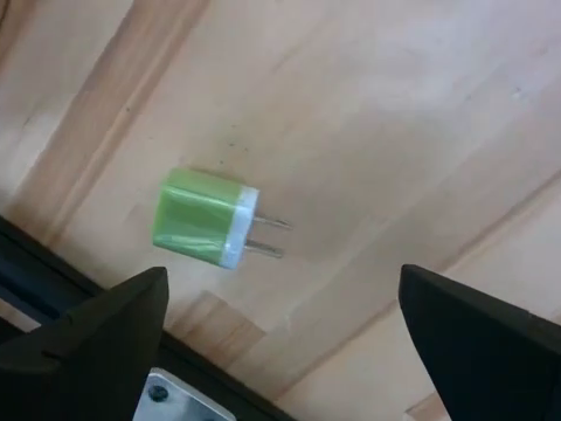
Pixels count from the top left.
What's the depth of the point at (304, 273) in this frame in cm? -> 17.2 cm
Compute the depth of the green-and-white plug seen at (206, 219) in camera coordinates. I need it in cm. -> 13.2 cm
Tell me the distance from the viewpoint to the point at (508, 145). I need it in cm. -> 15.1 cm
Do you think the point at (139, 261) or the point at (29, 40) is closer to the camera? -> The point at (29, 40)
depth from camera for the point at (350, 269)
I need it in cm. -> 17.1 cm
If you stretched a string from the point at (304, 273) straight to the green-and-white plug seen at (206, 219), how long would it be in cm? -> 5.9 cm
